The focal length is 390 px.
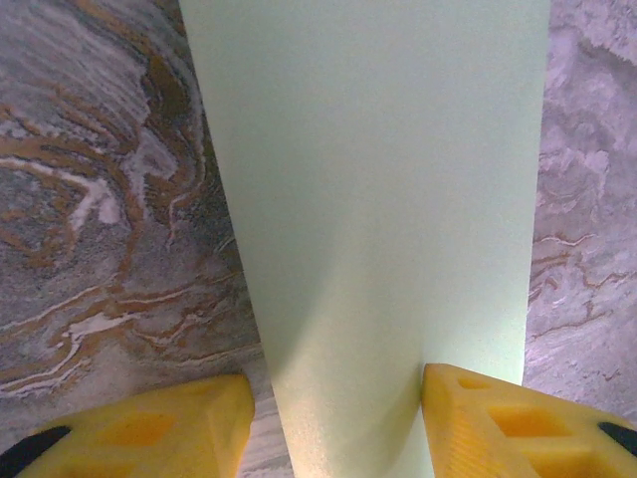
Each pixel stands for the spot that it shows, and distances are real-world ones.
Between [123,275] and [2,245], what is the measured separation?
19 millimetres

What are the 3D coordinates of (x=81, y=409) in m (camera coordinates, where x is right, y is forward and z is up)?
(-0.048, 0.076, -0.033)

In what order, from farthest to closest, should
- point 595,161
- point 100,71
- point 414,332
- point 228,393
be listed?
point 595,161
point 414,332
point 228,393
point 100,71

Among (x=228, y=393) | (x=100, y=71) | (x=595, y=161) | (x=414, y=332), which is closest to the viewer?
(x=100, y=71)

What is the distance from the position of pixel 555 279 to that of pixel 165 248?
4.90 inches

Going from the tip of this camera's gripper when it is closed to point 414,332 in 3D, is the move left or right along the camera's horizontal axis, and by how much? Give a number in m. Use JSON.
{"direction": "right", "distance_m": 0.022}

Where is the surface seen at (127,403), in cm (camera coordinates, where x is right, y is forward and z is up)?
(-3.6, 7.2, -3.0)

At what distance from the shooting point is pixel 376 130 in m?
0.082

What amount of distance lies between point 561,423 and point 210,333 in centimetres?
6.7

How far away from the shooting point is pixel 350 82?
0.077 metres

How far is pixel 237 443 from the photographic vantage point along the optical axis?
90 millimetres

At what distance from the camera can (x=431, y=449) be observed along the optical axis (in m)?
0.087

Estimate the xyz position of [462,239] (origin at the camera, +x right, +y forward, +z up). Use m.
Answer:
(0.036, 0.102, 0.000)

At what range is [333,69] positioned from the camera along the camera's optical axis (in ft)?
0.245

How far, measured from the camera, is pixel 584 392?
6.61 inches

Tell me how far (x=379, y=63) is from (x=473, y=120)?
2.9cm

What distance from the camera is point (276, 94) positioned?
72mm

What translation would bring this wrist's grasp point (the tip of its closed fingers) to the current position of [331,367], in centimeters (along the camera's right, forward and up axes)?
(0.1, 0.1, 0.4)

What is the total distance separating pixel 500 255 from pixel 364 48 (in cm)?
7.0

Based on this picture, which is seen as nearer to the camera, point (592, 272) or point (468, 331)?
point (468, 331)

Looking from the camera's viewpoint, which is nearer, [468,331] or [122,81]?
[122,81]

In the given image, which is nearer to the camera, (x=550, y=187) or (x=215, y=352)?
(x=215, y=352)

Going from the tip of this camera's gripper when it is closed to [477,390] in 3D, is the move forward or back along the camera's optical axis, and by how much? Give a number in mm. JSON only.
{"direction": "back", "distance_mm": 19}

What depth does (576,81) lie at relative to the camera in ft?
0.352

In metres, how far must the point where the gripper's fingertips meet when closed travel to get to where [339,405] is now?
0.010

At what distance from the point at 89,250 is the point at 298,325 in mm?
44

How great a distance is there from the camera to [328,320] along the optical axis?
0.089 m
